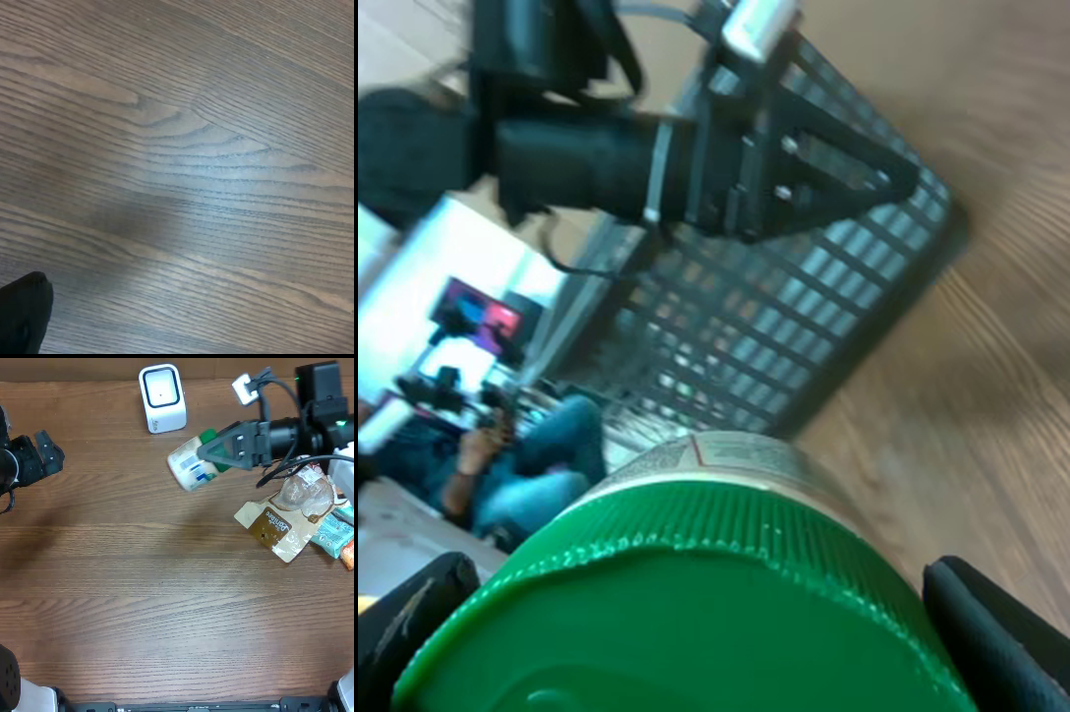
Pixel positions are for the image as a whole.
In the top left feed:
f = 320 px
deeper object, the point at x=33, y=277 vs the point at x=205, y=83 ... point at x=205, y=83
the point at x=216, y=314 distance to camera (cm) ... 30
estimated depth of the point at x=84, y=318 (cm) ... 28
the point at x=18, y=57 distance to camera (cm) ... 28
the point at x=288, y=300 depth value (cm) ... 30
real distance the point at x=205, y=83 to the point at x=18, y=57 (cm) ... 16
